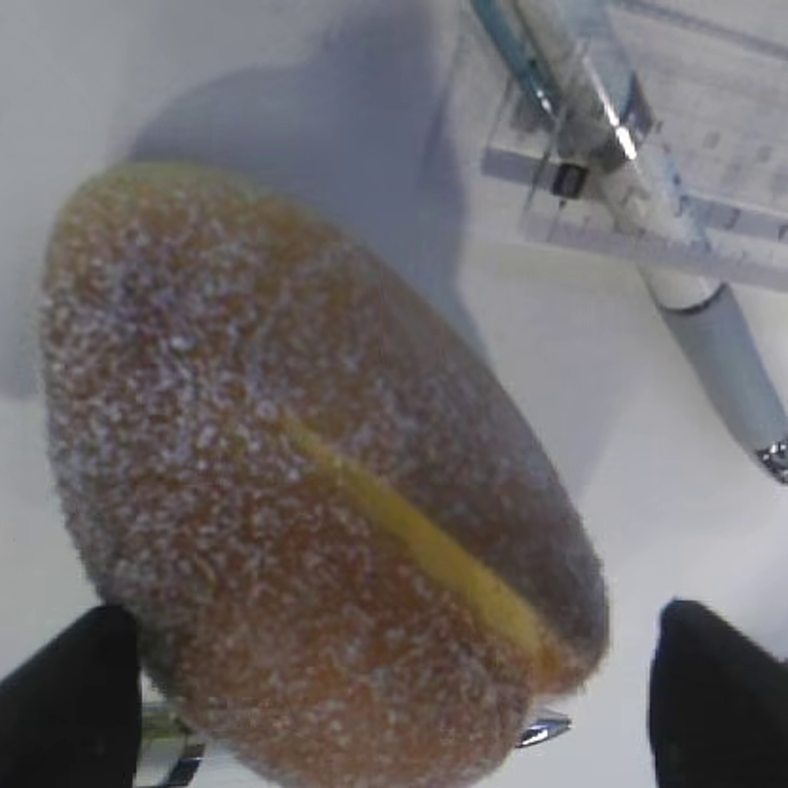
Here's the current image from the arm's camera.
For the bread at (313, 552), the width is 53 millimetres.
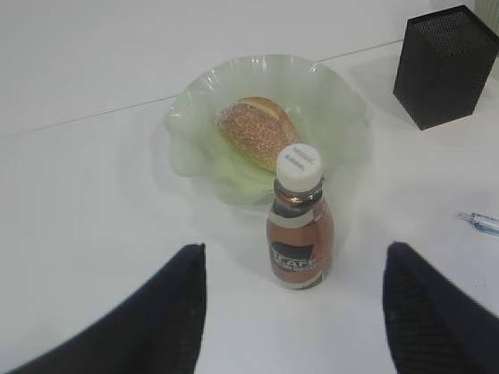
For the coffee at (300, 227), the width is 51 millimetres.
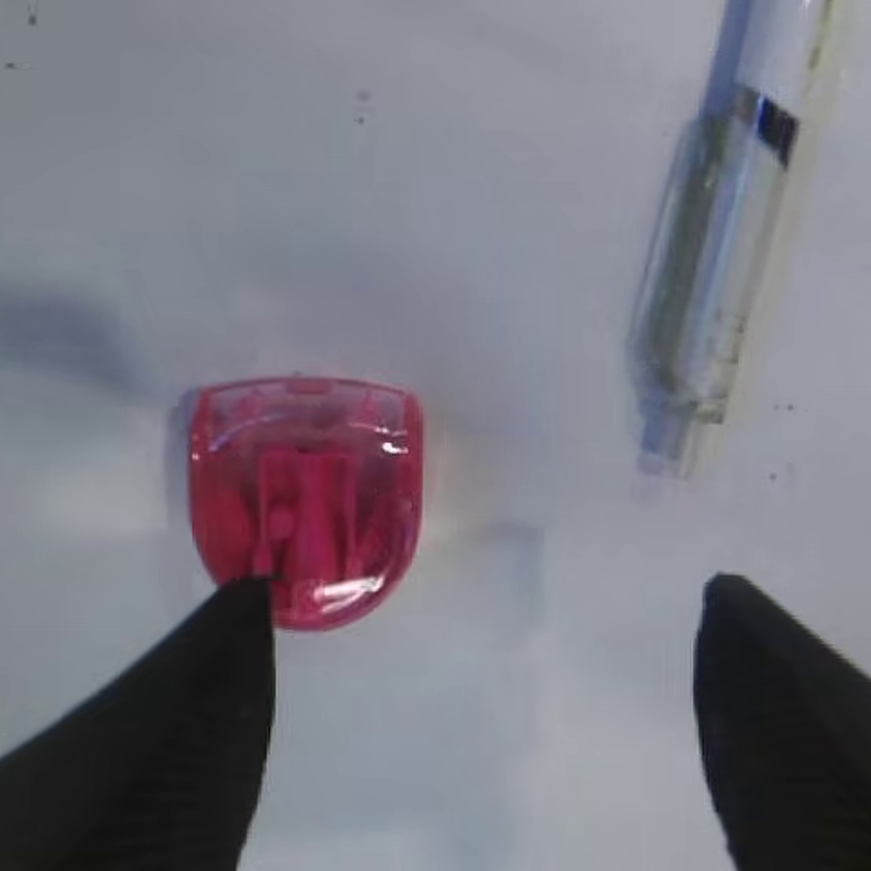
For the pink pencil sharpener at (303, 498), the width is 37 millimetres.
